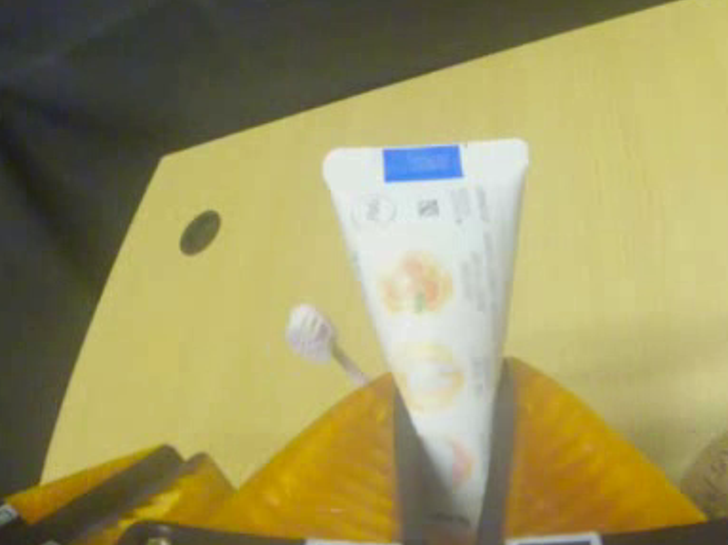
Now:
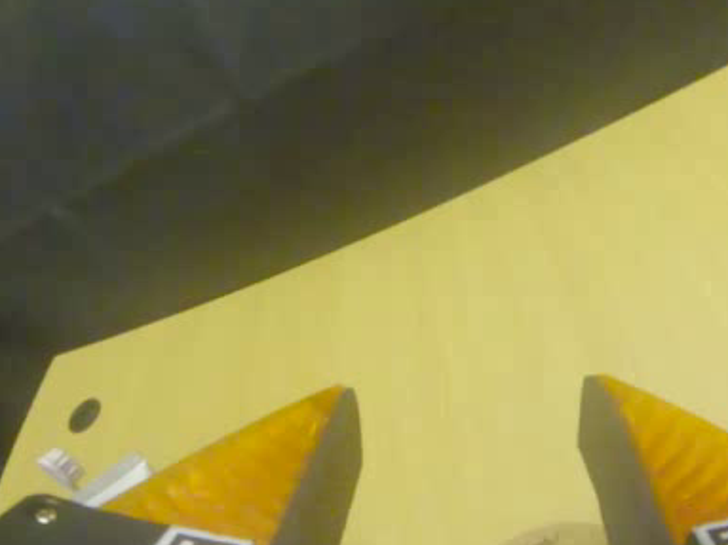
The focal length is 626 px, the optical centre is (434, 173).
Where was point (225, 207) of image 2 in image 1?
out of view
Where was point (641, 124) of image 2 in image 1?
out of view
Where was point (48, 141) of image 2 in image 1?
out of view
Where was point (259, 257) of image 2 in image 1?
[424, 51]
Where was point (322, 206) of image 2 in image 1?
[510, 1]
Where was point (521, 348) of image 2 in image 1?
out of view
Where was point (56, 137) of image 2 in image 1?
out of view
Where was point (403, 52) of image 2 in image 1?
out of view
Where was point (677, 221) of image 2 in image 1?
out of view
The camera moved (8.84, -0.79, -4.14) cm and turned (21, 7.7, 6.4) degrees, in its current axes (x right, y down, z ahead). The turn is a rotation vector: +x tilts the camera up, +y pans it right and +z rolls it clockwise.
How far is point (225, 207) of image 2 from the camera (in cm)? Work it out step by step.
Match in image 1: out of view, so can't triangulate
Depth by eye: about 57.7 cm
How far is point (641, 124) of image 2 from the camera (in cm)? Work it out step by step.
Match in image 1: out of view, so can't triangulate
Depth by eye: about 50.5 cm
